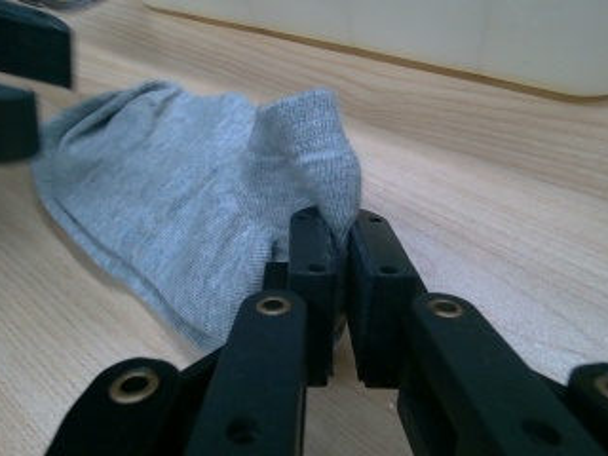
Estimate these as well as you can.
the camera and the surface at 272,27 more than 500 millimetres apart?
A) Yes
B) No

B) No

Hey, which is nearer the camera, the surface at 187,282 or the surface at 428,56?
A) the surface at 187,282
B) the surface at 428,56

A) the surface at 187,282

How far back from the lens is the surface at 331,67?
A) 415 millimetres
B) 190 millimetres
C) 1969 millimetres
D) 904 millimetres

B) 190 millimetres

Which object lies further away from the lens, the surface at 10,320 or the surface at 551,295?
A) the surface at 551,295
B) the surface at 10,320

B) the surface at 10,320

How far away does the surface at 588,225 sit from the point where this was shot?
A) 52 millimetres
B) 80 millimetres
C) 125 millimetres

C) 125 millimetres

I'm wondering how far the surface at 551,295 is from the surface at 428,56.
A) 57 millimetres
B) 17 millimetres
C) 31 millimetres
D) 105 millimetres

D) 105 millimetres

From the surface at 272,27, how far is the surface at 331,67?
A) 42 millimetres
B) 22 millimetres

A) 42 millimetres

